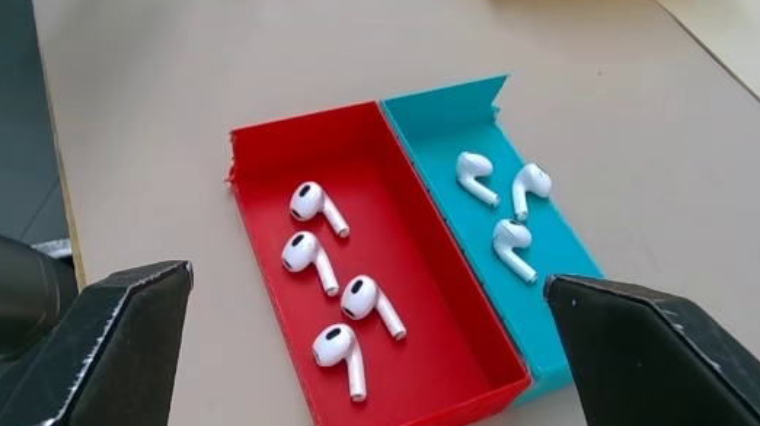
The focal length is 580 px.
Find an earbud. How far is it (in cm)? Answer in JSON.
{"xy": [363, 297], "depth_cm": 23.3}
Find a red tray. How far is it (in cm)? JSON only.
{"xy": [457, 372], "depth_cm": 22.7}
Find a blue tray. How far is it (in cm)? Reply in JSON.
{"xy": [444, 122], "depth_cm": 29.9}
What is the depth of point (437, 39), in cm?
35.0
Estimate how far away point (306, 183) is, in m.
0.262
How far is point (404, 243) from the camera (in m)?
0.261
